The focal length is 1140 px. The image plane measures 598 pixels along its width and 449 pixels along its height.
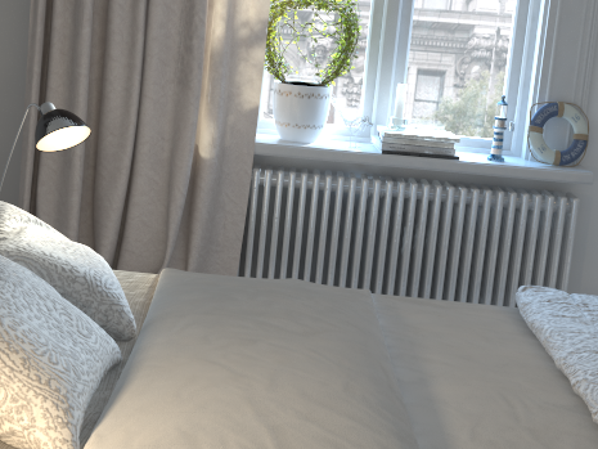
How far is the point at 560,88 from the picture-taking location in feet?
13.7

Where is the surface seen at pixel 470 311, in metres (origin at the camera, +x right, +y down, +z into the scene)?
(0.42, 0.22, 2.91)

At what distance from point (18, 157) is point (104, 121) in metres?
0.49

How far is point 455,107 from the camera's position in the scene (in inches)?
171

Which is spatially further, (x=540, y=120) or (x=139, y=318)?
(x=540, y=120)

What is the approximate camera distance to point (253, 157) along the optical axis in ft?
13.9

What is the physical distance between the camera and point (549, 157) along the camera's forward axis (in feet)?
13.6

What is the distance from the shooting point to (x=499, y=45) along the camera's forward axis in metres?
4.29

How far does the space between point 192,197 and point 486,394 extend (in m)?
1.96

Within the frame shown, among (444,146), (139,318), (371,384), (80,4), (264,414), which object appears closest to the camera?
(264,414)

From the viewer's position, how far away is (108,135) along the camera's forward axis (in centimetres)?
395

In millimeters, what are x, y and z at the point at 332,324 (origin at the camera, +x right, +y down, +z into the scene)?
(68, 210, 2431)

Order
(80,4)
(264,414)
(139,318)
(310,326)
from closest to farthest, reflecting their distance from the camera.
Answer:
1. (264,414)
2. (310,326)
3. (139,318)
4. (80,4)

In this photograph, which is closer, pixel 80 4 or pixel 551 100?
pixel 80 4

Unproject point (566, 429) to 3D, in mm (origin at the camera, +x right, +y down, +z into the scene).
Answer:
(474, 364, 2125)

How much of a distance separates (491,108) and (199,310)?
2196 millimetres

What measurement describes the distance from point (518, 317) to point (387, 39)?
1.62 metres

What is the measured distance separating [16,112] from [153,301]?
1841 millimetres

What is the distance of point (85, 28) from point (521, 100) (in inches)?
63.7

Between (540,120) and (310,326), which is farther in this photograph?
(540,120)

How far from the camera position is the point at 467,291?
420 cm

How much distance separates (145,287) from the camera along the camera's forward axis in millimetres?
2859

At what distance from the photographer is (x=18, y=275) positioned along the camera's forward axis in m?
2.08
